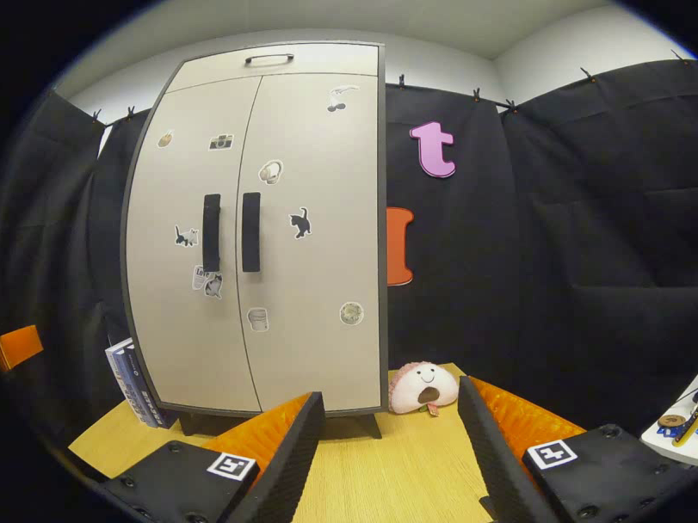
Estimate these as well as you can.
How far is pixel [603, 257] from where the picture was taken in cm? ~63.5 centimeters
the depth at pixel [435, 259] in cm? ~107.5 centimeters
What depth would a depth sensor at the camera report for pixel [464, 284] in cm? ~107.3 centimeters
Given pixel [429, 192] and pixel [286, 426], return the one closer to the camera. pixel [286, 426]
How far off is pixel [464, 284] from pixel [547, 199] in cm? ~54.2 centimeters
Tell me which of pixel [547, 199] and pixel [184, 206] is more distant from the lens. pixel [547, 199]
